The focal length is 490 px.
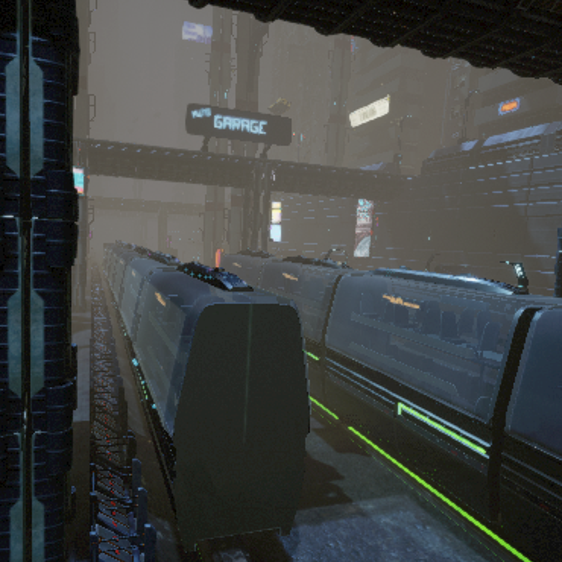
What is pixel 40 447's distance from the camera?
671 cm

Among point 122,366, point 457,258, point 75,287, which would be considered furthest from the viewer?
point 457,258

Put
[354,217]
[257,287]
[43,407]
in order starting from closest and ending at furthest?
1. [43,407]
2. [257,287]
3. [354,217]

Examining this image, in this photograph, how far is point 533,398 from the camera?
10.3m

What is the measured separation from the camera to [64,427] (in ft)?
22.3

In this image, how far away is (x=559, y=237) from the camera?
13.7m

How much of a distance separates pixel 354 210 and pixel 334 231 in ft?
16.2

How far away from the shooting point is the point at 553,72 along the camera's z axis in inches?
453

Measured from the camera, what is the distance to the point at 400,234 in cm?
4378

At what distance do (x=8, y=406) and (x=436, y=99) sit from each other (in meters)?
70.2

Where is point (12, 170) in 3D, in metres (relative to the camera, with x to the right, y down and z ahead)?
(-3.52, -1.44, 6.29)

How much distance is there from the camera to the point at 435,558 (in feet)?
36.2

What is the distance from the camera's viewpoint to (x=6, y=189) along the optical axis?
6285 mm

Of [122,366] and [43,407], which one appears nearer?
[43,407]

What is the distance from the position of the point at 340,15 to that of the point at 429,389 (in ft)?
31.9

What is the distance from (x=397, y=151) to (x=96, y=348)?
177 feet

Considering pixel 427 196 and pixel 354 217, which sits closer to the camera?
pixel 427 196

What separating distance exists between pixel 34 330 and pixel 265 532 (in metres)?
7.96

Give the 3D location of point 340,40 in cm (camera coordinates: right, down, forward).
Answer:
(732, -2971, 6188)

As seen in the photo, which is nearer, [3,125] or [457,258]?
[3,125]

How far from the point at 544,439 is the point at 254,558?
22.6 feet

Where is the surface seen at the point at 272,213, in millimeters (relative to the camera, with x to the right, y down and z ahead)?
(-732, -5389, 39421)

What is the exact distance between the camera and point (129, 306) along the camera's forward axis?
23921mm
